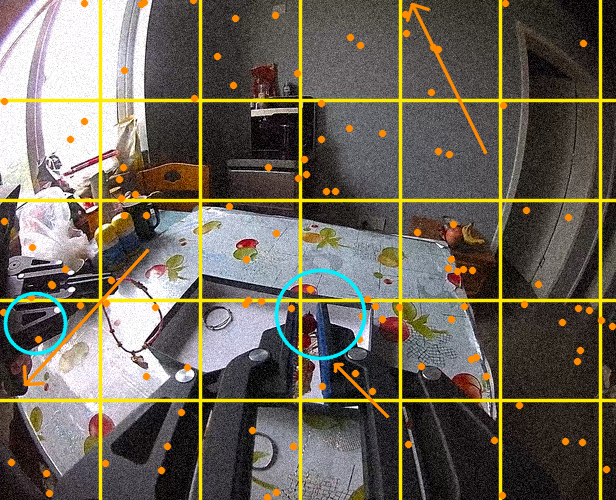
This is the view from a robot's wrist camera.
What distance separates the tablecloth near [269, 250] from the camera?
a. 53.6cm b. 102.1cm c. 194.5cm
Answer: a
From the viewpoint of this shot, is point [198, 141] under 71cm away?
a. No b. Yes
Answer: a
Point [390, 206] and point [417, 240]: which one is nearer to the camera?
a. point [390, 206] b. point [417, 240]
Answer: b
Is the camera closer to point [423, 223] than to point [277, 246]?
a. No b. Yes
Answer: a
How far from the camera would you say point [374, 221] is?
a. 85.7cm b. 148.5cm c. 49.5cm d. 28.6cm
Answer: b
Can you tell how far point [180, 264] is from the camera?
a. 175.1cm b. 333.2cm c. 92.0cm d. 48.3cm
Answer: d
